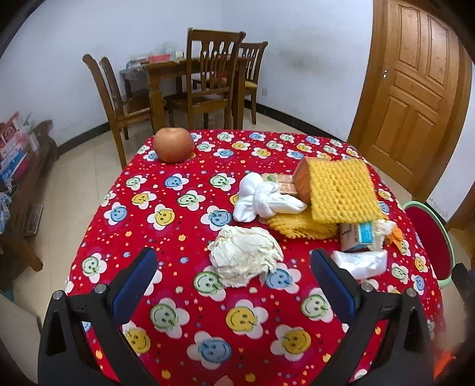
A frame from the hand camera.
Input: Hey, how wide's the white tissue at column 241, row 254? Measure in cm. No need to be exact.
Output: 6 cm
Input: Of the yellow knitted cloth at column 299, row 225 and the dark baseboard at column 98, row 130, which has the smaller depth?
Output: the yellow knitted cloth
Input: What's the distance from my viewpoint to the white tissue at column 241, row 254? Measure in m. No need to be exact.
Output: 0.16 m
